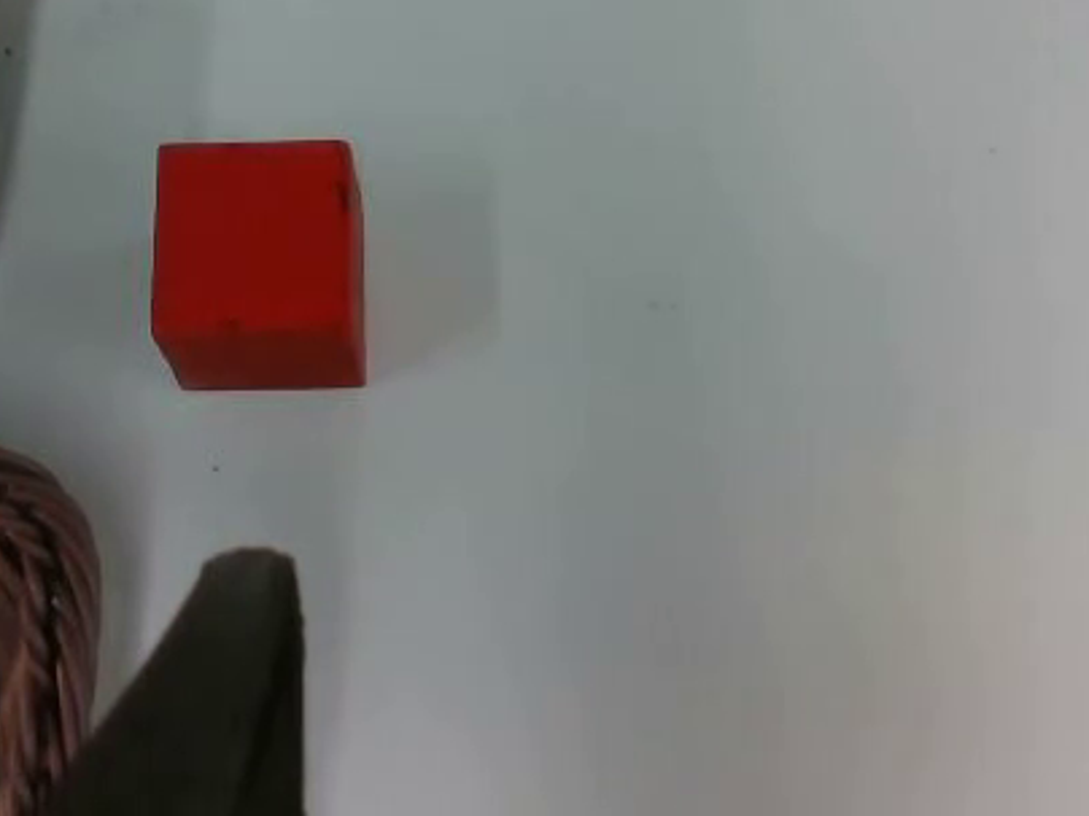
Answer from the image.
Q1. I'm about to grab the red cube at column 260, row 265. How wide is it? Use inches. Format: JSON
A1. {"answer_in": 2}

